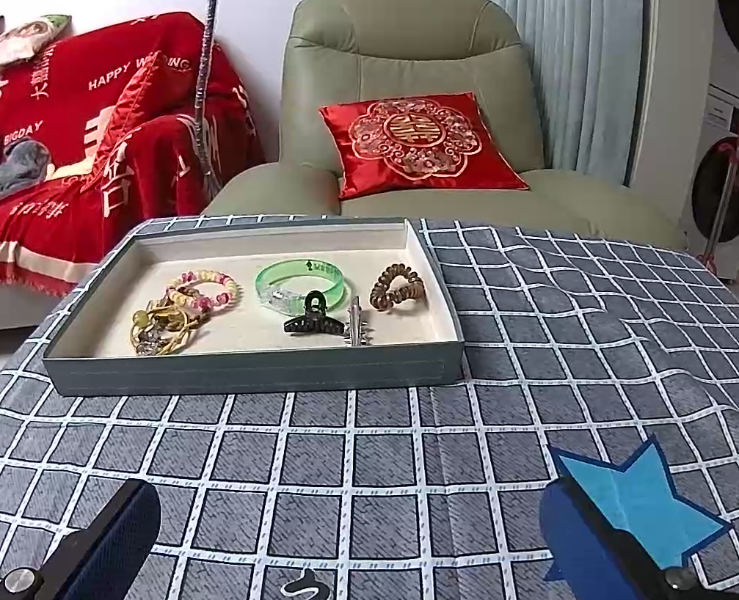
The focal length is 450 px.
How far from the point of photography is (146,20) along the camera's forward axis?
4.060 ft

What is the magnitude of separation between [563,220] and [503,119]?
21.58 inches

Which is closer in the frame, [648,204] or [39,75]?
[648,204]

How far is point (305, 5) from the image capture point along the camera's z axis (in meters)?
1.16

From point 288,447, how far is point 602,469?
0.19 metres

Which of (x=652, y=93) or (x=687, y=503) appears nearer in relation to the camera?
(x=687, y=503)

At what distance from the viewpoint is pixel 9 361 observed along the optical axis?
292mm

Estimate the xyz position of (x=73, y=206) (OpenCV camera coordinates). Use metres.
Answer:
(-0.713, -0.251, 0.915)

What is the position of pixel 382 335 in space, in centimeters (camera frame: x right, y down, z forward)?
(1.0, 2.6, 33.3)

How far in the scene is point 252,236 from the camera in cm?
44.1

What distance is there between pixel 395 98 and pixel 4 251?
3.547ft

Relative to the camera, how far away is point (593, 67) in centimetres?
102.7

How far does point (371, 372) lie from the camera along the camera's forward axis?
27.9cm

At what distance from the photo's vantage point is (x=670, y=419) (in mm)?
262

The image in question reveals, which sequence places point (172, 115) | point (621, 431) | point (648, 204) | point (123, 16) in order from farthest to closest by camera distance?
point (123, 16), point (172, 115), point (648, 204), point (621, 431)

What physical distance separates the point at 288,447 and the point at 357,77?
117.7cm

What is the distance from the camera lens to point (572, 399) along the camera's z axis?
0.917 ft

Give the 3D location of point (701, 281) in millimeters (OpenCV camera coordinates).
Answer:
(419, -38, 457)

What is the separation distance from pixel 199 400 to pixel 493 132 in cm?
117.7

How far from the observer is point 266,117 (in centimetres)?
162.3

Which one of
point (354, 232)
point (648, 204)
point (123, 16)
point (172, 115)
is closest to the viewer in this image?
point (354, 232)

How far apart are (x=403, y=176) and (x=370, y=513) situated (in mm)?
808

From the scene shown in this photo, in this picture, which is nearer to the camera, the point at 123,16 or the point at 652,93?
the point at 652,93
